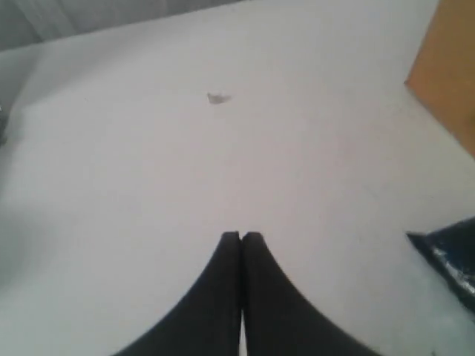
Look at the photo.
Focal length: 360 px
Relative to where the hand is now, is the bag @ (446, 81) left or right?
Right.
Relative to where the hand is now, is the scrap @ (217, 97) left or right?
Left.
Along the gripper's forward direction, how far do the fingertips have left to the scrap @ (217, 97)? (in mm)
Approx. 328 mm.
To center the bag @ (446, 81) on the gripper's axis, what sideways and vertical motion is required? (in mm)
Right 176 mm; up 25 mm.
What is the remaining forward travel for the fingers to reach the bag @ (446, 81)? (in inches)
Approx. 8.5 in.
